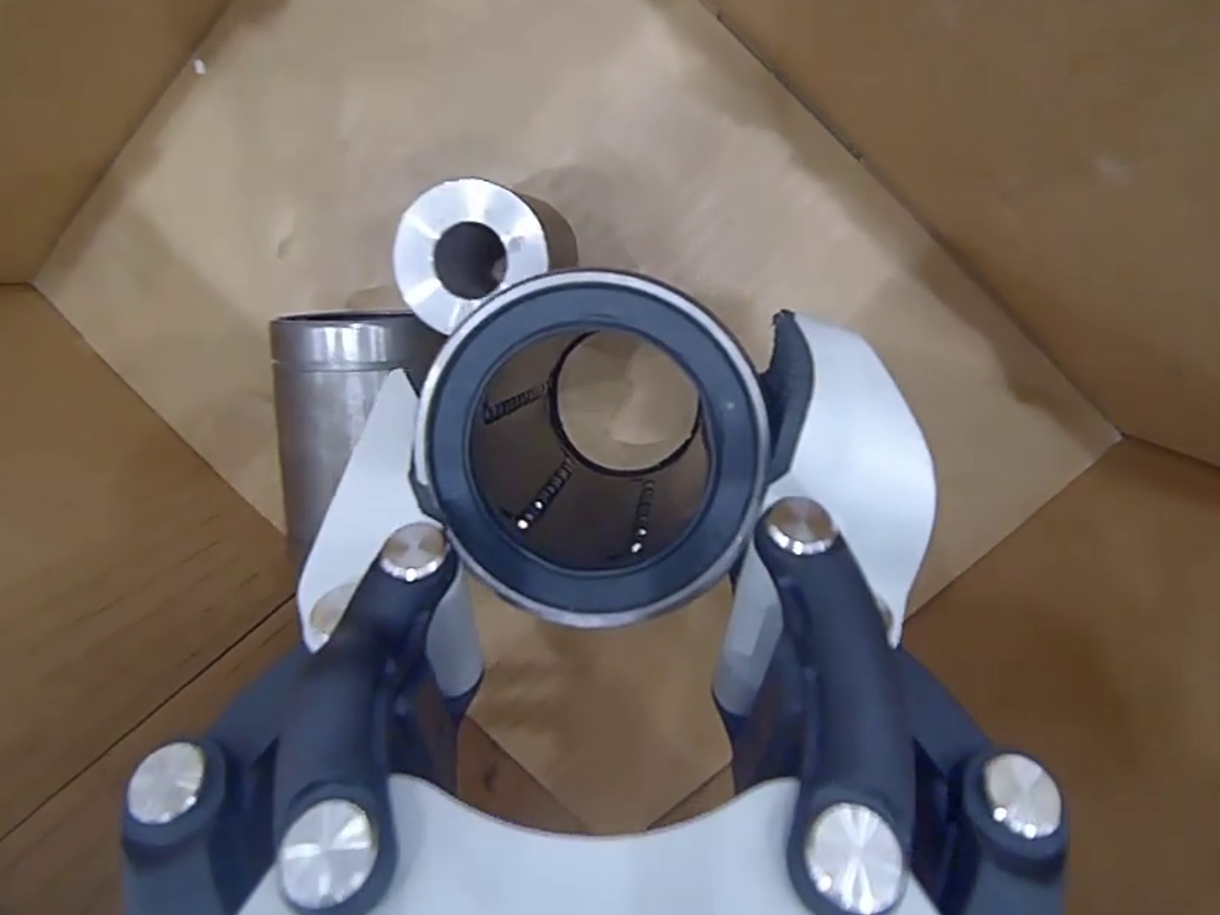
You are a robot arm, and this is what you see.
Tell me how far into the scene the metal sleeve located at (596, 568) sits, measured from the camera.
About 10 centimetres.
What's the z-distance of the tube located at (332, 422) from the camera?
About 17 centimetres.
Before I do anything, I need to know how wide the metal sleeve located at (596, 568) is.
About 5 centimetres.
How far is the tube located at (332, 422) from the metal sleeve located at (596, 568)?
About 11 centimetres.
